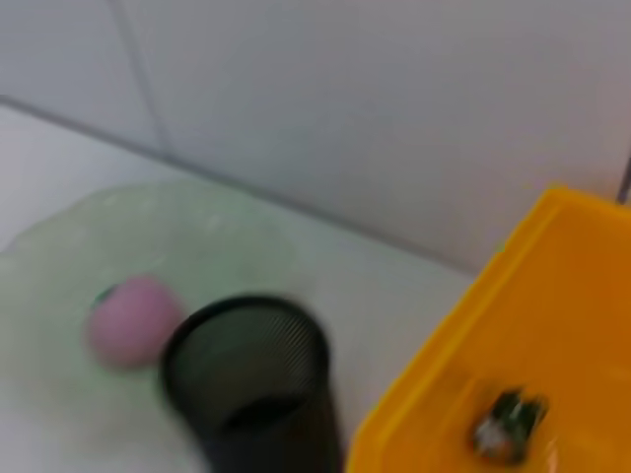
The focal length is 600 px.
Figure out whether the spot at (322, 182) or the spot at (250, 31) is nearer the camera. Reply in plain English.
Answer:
The spot at (250, 31), it seems.
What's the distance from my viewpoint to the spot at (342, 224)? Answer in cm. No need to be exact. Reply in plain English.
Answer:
That's 50 cm.
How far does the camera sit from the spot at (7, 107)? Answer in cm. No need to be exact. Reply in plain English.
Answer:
Somewhere near 72 cm.
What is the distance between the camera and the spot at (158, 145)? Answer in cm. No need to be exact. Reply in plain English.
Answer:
It's about 59 cm away.
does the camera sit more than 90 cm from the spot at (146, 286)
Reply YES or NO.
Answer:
NO
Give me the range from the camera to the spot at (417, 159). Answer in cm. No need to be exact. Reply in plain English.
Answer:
Close to 40 cm.
